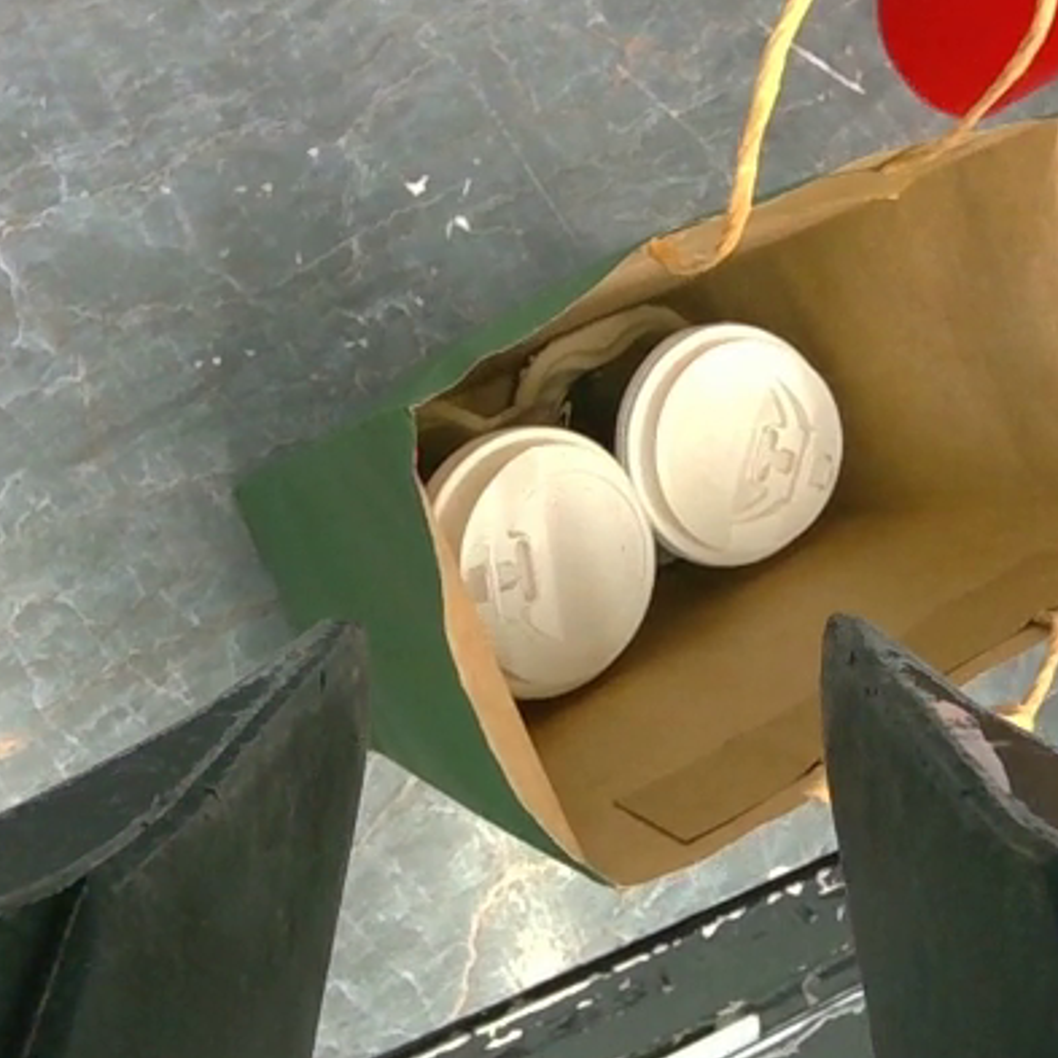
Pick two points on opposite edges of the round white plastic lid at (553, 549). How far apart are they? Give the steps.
True size ≈ 8.4 cm
Opposite edges: (500, 434), (607, 666)
Size in the image = √((607 − 500)² + (666 − 434)²) = 255 px
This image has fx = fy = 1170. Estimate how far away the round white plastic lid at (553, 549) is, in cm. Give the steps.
Distance from the camera = focal length × true size / size in the image = 1170 × 8.4 / 255 = 38.5 cm
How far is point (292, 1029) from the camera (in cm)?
11.1
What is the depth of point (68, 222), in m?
0.46
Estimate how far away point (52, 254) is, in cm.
45.2
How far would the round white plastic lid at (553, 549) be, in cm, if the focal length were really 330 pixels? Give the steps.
Distance from the camera = focal length × true size / size in the image = 330 × 8.4 / 255 = 10.9 cm
